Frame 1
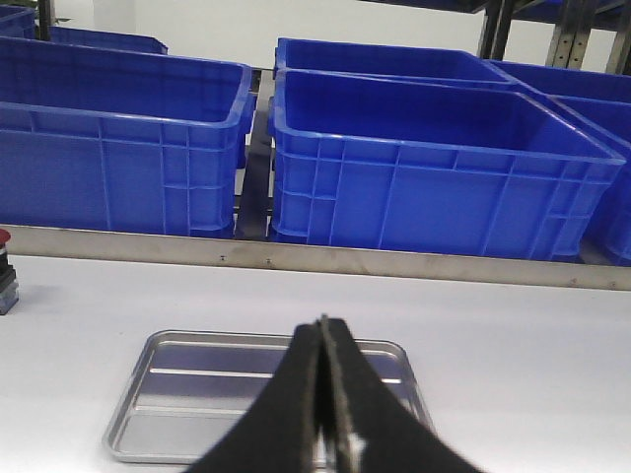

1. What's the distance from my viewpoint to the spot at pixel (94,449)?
326 mm.
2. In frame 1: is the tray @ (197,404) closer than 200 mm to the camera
No.
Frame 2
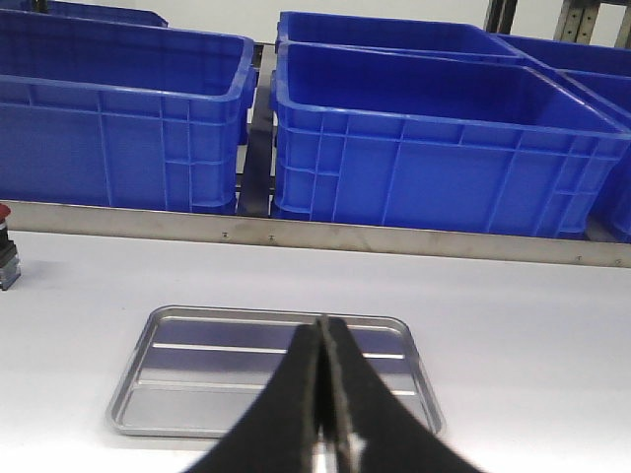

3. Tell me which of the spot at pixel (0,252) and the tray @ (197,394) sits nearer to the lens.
The tray @ (197,394).
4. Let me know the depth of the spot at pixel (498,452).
339 mm.
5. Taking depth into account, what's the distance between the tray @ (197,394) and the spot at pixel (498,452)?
216 mm.
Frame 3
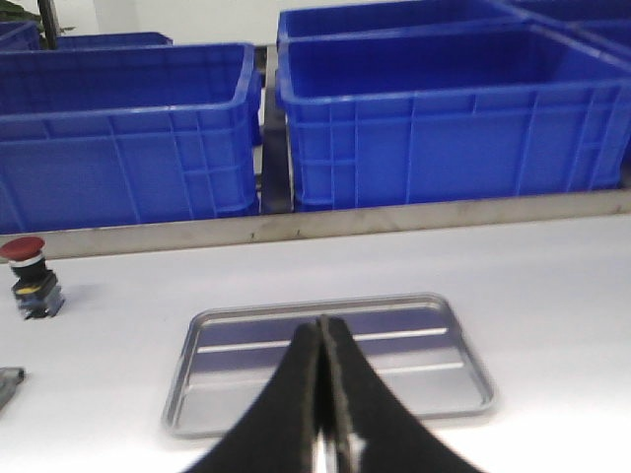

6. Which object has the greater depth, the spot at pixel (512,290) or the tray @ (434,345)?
The spot at pixel (512,290).
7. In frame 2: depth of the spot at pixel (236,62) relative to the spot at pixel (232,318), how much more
291 mm.
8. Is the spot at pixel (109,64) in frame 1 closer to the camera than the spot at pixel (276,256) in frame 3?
No.
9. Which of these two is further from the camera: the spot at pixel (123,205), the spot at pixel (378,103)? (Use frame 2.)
The spot at pixel (378,103).
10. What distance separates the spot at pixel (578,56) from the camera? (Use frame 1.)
1071 mm.
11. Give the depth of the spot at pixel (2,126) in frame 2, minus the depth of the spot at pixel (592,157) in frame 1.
-77 mm.
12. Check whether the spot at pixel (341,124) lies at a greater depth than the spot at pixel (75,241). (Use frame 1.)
Yes.
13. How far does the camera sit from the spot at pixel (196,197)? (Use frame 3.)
538 mm.
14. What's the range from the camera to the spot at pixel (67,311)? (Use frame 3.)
484 mm.
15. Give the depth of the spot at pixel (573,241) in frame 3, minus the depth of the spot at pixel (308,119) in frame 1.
-229 mm.
